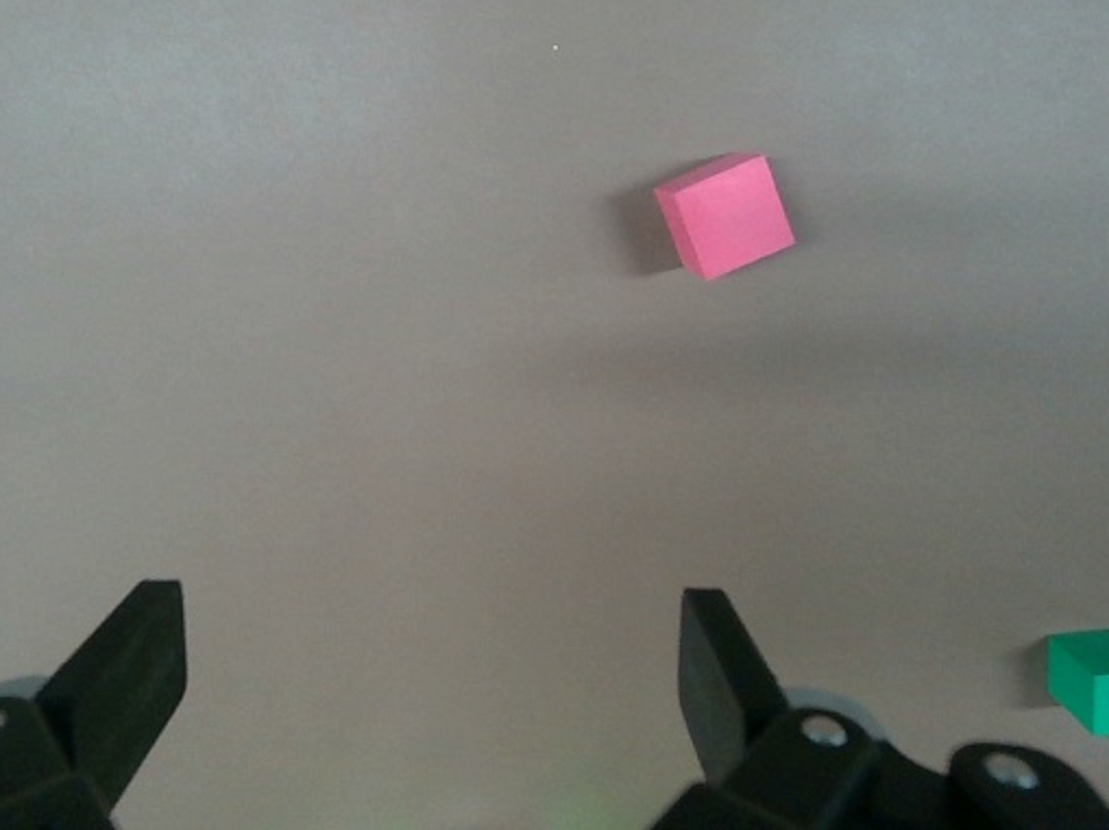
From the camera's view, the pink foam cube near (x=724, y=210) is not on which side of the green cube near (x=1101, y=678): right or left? right
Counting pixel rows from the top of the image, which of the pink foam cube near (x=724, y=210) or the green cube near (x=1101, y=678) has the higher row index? the green cube
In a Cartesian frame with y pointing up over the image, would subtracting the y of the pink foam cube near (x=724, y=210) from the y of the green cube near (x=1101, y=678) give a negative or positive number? negative
